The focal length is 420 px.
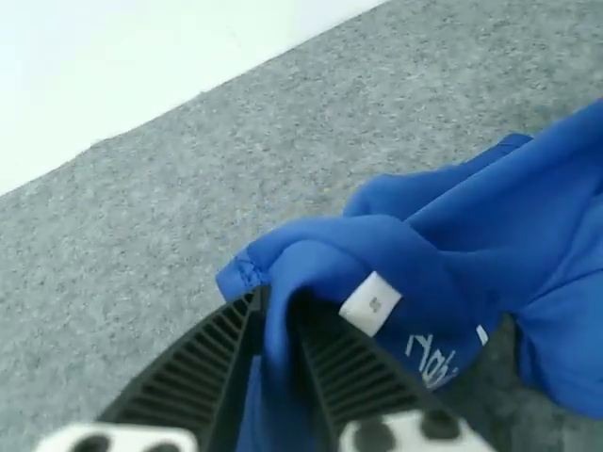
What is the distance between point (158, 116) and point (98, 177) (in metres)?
0.079

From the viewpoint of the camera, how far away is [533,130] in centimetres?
27.2

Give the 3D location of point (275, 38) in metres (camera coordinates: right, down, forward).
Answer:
(-0.022, -0.173, 0.389)

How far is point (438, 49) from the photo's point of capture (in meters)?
0.336

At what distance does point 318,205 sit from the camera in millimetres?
289

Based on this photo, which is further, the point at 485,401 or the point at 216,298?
the point at 216,298

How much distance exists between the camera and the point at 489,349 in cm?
21.0

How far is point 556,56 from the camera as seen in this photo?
0.976ft

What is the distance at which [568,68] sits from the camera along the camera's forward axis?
289mm

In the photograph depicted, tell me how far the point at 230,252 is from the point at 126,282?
0.261 ft

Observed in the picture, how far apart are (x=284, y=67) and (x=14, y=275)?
0.283m

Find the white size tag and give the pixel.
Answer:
(369, 302)

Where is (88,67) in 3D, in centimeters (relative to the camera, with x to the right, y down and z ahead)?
(-17.7, -13.4, 35.8)

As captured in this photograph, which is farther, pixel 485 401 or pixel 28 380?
pixel 28 380

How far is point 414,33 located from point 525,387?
28.3 cm

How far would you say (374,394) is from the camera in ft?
0.281

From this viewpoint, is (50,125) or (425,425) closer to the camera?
(425,425)

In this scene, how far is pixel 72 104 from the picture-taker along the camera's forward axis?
0.374m
